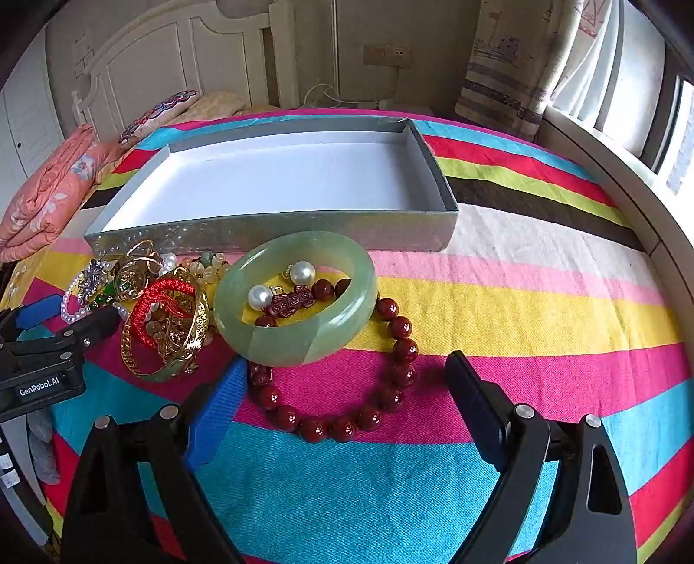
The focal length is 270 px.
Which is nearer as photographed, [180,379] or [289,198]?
[180,379]

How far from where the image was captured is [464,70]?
0.681 metres

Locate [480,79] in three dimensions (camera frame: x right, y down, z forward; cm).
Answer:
(35.8, -56.5, 49.7)

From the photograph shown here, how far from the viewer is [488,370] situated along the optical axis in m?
0.112

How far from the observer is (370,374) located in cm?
11.4

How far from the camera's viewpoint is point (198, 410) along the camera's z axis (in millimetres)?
69

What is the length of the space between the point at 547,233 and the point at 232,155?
31.5 cm

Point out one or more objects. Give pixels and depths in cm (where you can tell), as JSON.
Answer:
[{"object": "dark red bead bracelet", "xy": [348, 427]}, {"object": "white floor", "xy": [282, 182], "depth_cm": 20.3}, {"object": "striped cloth", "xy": [520, 303], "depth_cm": 13.4}, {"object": "jade bangle", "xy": [294, 342]}]

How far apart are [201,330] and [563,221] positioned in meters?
0.293

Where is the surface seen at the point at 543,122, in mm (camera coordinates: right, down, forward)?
(420, -356, 379)

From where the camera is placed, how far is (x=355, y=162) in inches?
8.68

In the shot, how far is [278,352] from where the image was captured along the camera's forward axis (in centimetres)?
9.2

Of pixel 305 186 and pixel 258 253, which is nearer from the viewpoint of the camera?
pixel 258 253

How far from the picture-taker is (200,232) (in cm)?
13.6

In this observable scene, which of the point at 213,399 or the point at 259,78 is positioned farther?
the point at 259,78

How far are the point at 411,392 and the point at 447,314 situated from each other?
4.6 centimetres

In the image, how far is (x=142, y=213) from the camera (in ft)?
0.628

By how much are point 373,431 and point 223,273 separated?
0.113 m
